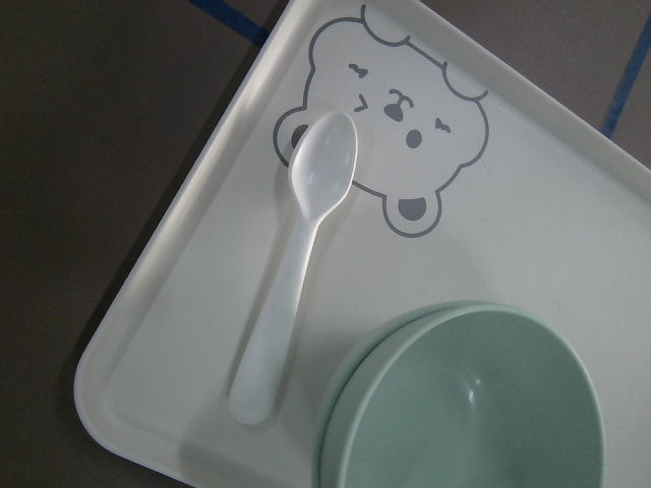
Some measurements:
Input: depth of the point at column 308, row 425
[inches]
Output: 9.6 in
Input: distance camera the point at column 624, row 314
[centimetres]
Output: 29.5 cm
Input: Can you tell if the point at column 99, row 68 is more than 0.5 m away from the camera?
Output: No
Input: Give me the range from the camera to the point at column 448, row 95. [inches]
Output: 10.5 in
